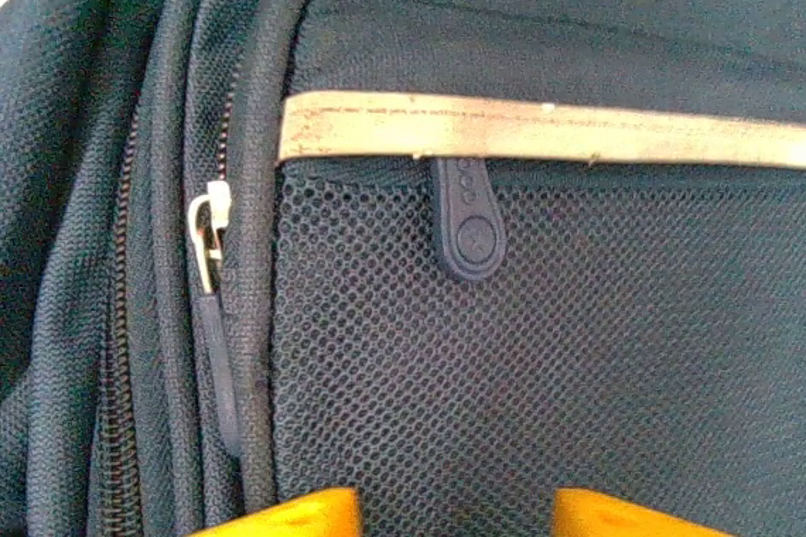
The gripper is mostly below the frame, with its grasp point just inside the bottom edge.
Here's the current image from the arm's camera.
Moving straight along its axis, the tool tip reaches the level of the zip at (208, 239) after 2 cm.
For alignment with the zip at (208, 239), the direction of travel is left.
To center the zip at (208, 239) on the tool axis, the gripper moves 4 cm to the left and 4 cm up.
